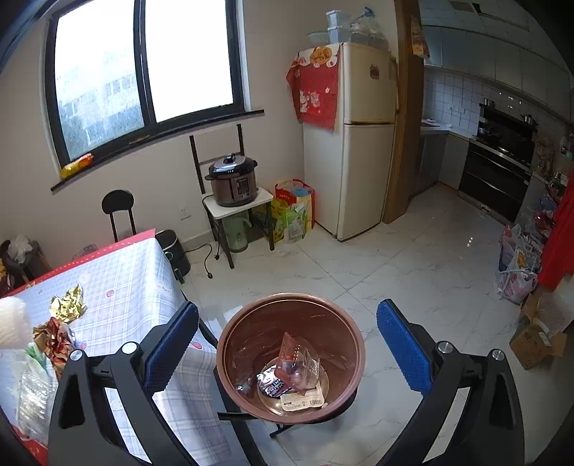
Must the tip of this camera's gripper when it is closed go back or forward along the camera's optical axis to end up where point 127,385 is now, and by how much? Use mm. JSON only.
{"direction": "back", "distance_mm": 84}

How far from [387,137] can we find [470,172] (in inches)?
67.30

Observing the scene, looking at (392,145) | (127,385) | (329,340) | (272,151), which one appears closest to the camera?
(127,385)

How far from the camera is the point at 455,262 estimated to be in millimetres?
1369

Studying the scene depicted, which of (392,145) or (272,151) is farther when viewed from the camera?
(272,151)

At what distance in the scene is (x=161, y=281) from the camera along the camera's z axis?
0.435 metres

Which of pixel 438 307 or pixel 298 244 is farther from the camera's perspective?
pixel 298 244

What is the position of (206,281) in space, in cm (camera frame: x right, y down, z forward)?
(-53.7, 28.7, 140.9)

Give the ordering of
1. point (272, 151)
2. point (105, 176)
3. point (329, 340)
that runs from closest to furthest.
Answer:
point (329, 340) → point (105, 176) → point (272, 151)

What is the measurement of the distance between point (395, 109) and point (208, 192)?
146.9 centimetres

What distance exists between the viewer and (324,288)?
4.315 ft

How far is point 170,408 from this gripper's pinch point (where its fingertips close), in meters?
0.271

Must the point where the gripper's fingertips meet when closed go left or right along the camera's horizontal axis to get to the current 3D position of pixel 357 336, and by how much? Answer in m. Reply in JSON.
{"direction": "right", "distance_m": 0.128}

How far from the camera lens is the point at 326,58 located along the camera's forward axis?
3.167 feet

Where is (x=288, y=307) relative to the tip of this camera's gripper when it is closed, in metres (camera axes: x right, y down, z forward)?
(0.005, 0.104, 0.313)

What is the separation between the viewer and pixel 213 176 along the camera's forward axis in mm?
1161

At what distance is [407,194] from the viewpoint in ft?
5.812

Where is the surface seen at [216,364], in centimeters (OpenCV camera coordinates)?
(-12.7, 22.8, 34.2)

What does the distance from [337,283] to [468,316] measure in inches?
37.41

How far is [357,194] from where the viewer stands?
1443 mm

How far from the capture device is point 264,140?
153.6 cm

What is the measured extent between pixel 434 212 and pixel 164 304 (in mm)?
2418

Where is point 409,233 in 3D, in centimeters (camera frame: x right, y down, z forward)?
(105.7, -4.8, 168.1)

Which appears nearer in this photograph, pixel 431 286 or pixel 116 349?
pixel 116 349

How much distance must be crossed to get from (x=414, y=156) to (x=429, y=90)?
6.556 feet

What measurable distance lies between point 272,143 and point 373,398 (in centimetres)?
175.2

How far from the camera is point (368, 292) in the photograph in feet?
4.132
